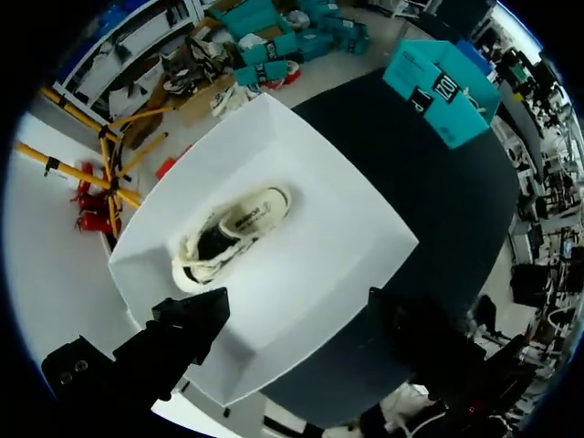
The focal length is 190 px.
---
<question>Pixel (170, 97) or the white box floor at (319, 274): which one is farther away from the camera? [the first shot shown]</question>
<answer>Pixel (170, 97) is further away.</answer>
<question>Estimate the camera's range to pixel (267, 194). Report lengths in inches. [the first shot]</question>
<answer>12.7 in from the camera.</answer>
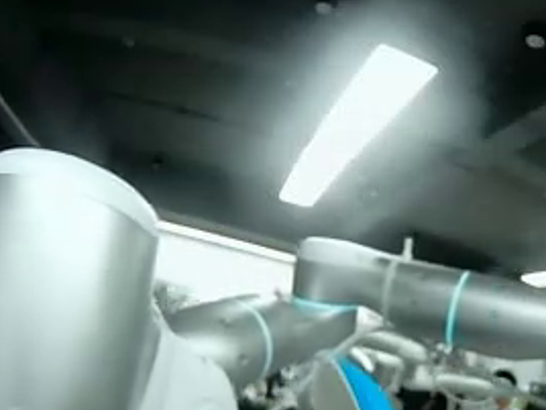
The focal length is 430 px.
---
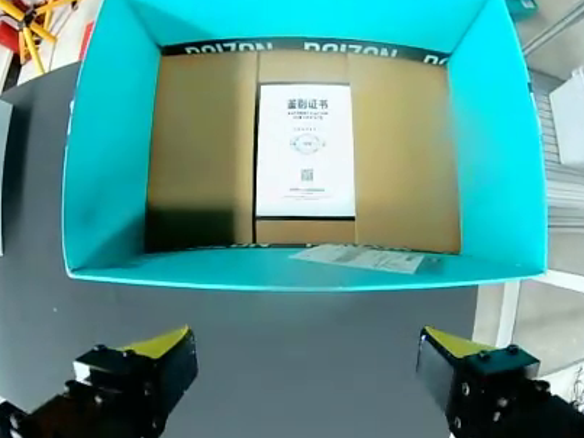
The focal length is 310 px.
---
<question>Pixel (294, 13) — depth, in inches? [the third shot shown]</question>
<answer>The depth is 10.9 in.</answer>
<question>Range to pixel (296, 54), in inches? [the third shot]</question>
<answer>Roughly 13.6 in.</answer>
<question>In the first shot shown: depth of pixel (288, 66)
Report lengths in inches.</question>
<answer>Somewhere near 42.7 in.</answer>
